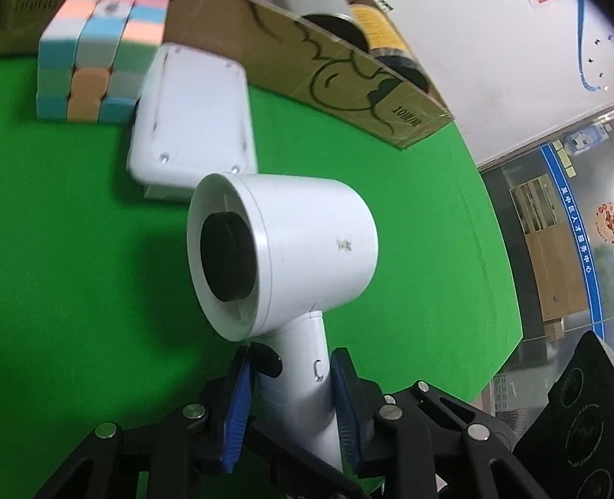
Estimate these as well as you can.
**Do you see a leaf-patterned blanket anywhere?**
No.

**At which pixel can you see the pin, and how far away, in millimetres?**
No pin in view, so I can't say.

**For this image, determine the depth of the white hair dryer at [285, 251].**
84 millimetres.

